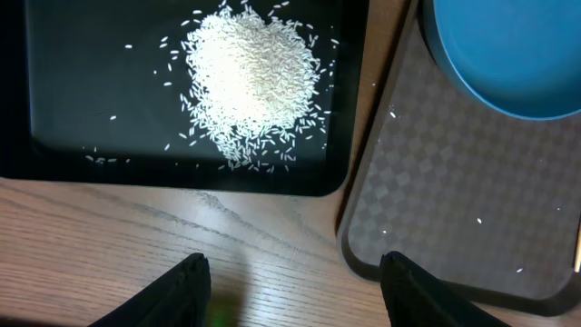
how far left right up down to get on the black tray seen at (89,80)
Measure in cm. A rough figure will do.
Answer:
17 centimetres left / 3 centimetres up
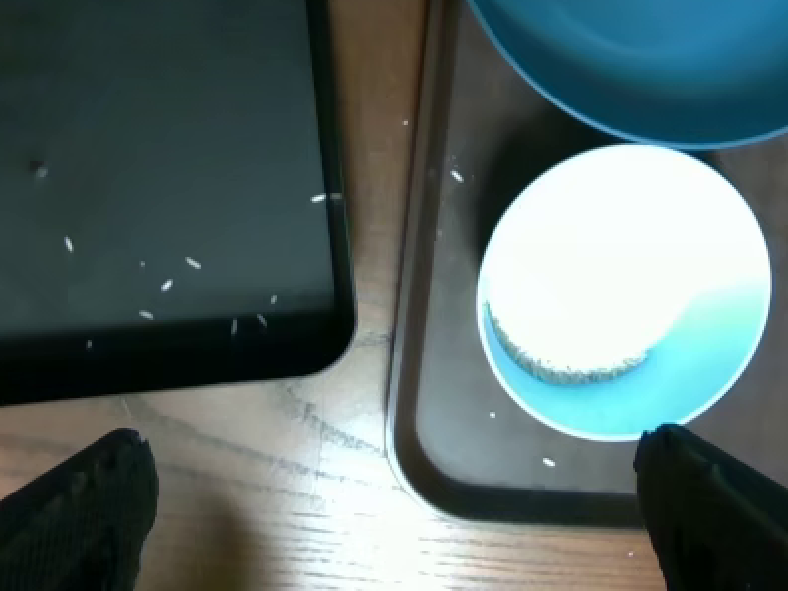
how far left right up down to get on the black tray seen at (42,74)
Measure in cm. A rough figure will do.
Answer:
15 centimetres left / 1 centimetre up
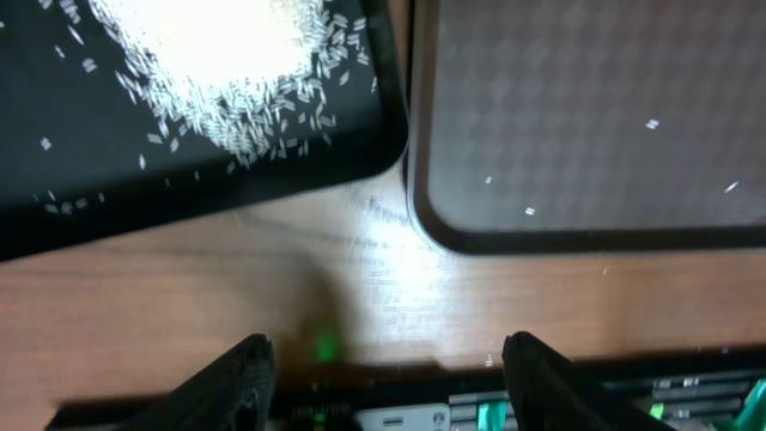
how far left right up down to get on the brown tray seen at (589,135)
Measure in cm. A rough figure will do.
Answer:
12 centimetres right / 1 centimetre up
